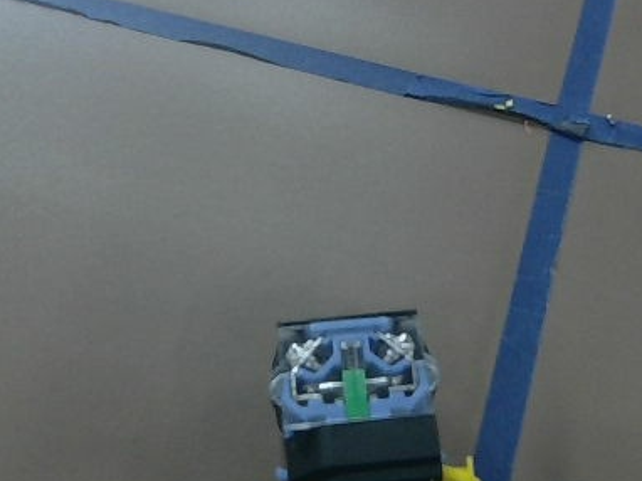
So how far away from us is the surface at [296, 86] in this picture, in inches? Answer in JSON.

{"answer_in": 9.4}

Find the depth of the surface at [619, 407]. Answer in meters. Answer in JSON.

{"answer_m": 0.191}

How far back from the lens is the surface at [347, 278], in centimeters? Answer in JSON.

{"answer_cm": 21.0}

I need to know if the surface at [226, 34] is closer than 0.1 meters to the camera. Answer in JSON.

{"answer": false}

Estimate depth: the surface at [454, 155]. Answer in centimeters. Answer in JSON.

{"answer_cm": 22.7}

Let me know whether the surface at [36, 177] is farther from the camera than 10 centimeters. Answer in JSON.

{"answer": true}

